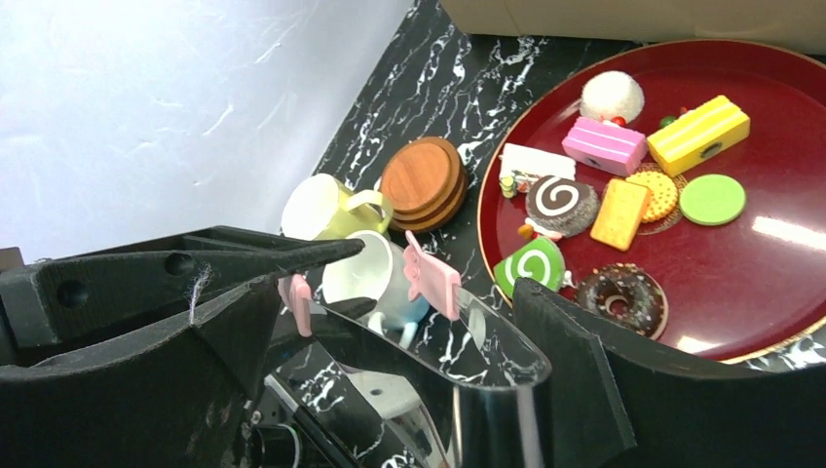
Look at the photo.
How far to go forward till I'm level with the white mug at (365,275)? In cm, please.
17 centimeters

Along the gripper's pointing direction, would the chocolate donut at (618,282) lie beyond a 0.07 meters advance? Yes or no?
Yes

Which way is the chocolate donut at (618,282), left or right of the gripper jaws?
Right

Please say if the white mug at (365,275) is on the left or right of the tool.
Left

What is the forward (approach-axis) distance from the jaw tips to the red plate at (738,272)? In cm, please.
10 centimeters

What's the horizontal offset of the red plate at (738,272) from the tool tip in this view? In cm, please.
25 centimeters to the right

